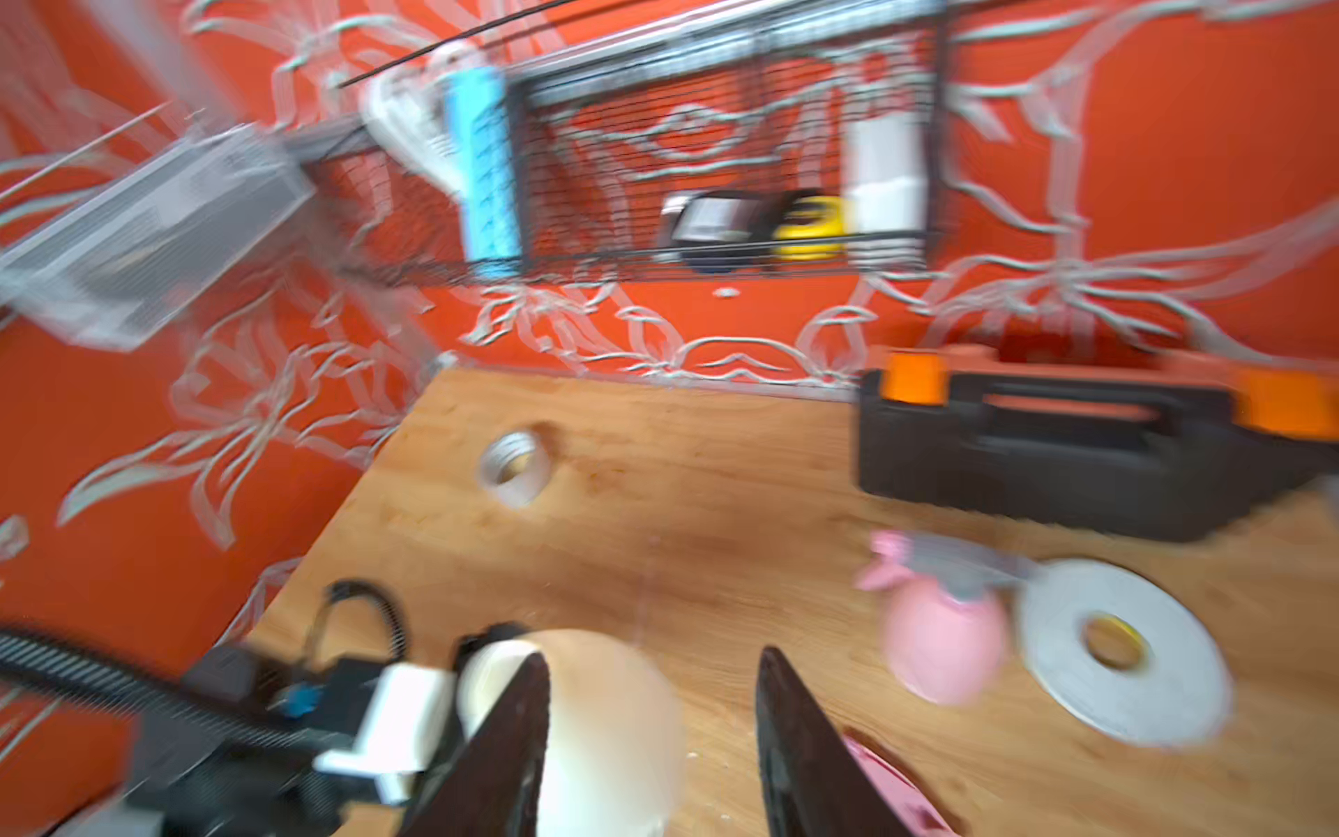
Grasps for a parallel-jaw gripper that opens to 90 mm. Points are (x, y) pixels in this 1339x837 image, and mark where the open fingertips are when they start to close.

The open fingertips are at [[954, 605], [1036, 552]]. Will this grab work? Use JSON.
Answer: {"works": false, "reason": "slips"}

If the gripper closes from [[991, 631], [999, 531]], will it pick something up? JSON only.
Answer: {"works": true}

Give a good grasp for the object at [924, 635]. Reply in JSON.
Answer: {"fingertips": [[994, 533], [1012, 632]]}

